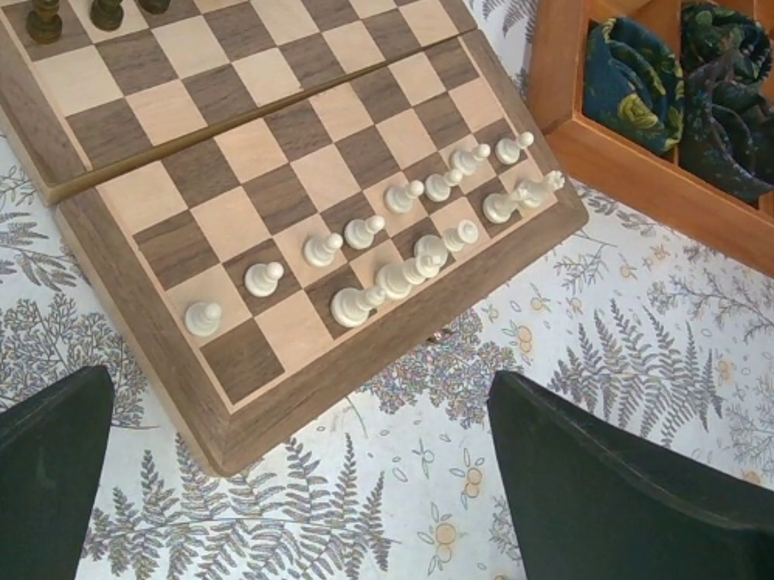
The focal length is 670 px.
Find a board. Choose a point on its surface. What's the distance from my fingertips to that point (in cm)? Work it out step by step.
Where the fingertips would meet: pixel (303, 386), depth ≈ 14.9 cm
Board: pixel (216, 210), depth ≈ 32.2 cm
Forward = object depth - fingertip depth = 32.2 - 14.9 = 17.3 cm
Right of the fingertips ≈ -4.5 cm
Down from the fingertips ≈ -6.3 cm
Distance = sqrt(forward^2 + right^2 + down^2) = sqrt(17.3^2 + (-4.5)^2 + (-6.3)^2) = 19.0 cm
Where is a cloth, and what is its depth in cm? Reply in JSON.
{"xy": [632, 100], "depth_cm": 40.1}
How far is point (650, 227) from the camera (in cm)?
48.7
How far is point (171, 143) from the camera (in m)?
0.32
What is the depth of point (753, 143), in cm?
46.5
